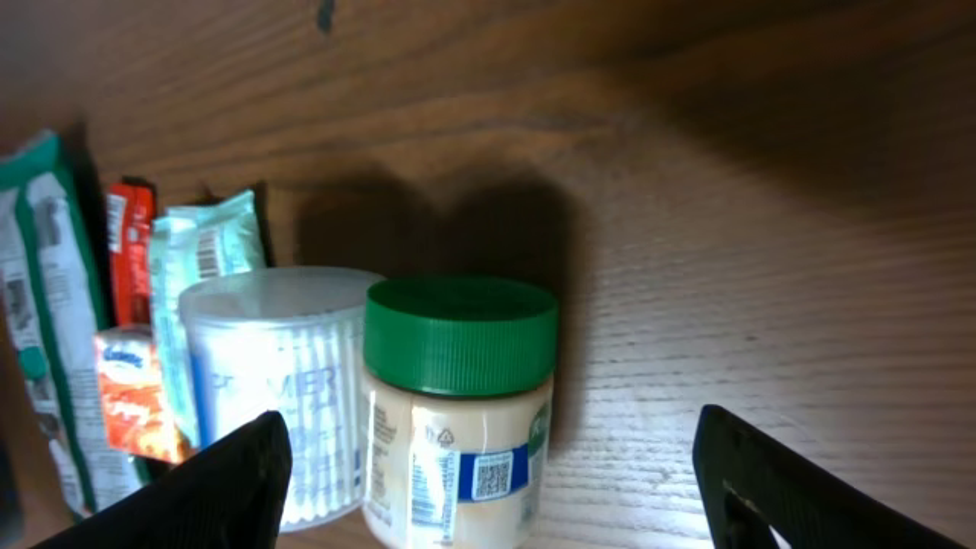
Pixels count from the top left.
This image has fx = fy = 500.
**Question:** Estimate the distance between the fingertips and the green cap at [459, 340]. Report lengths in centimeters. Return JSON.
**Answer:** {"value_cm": 5.0}

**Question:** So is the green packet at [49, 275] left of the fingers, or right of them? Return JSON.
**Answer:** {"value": "left"}

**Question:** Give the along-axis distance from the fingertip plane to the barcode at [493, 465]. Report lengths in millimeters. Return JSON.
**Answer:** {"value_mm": 41}

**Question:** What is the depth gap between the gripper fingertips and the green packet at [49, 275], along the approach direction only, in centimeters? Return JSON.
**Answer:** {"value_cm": 21.1}

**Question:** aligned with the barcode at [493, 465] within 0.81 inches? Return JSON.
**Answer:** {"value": false}

